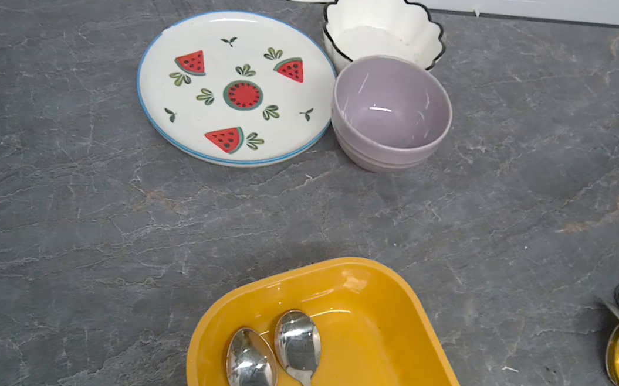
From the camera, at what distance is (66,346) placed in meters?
0.29

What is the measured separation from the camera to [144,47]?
0.48 metres

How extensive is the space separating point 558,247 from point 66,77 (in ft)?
1.76

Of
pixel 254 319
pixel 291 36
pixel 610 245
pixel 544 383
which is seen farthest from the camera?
pixel 291 36

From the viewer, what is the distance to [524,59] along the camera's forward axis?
558mm

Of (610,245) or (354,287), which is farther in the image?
(610,245)

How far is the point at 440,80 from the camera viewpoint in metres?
0.51

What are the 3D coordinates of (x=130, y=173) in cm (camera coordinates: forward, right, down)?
(38.3, -16.9, -1.4)

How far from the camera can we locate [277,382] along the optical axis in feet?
0.94

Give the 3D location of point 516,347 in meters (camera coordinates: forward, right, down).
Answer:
(0.332, 0.185, 0.130)

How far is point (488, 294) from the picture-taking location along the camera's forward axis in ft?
1.17

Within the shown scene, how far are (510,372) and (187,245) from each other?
30.2 centimetres

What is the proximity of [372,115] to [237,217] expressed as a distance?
17.4 cm

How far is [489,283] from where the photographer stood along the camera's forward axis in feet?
1.19

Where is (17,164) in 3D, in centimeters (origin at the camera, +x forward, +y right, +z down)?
(37.3, -26.7, -2.1)

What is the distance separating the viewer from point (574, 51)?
22.90 inches

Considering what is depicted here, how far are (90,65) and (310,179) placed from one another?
26.6 cm

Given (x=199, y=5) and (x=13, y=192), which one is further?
(x=199, y=5)

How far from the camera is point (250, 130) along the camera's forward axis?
419mm

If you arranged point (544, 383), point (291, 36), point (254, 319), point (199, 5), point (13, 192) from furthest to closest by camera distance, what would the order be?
point (199, 5), point (291, 36), point (13, 192), point (544, 383), point (254, 319)

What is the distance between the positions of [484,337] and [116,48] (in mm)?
476

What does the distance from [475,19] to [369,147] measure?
35.0cm

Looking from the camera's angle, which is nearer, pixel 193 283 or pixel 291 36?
pixel 193 283
